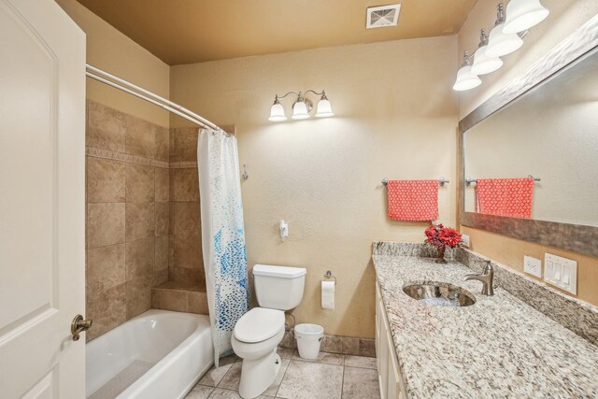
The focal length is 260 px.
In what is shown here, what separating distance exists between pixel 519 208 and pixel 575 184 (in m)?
0.36

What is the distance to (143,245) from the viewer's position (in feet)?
7.23

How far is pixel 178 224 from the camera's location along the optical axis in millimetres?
2496

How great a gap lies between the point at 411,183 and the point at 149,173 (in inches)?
88.4

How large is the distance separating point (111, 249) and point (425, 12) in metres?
2.84

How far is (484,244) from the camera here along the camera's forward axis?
5.41ft

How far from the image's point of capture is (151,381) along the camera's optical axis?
1.45 m

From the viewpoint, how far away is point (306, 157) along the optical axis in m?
2.27

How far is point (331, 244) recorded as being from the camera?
7.34ft

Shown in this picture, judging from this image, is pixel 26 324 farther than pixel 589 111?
No

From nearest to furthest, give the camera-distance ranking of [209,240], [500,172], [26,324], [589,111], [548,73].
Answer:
[26,324] < [589,111] < [548,73] < [500,172] < [209,240]

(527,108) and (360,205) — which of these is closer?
(527,108)

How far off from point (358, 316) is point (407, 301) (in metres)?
1.14

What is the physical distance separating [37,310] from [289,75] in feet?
7.31

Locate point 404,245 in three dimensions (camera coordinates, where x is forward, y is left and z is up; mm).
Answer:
(2092, -859, -374)

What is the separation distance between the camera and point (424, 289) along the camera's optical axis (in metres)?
1.51

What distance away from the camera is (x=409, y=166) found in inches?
82.7

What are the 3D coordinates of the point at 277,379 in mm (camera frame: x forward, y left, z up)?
(1881, 154, -1325)

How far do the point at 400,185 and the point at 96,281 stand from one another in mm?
2368

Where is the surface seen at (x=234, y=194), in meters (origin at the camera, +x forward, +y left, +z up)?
(2.18, 0.55, 0.04)

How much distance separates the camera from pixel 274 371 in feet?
6.15

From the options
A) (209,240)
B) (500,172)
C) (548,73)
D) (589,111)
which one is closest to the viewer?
(589,111)

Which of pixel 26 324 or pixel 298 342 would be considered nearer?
pixel 26 324
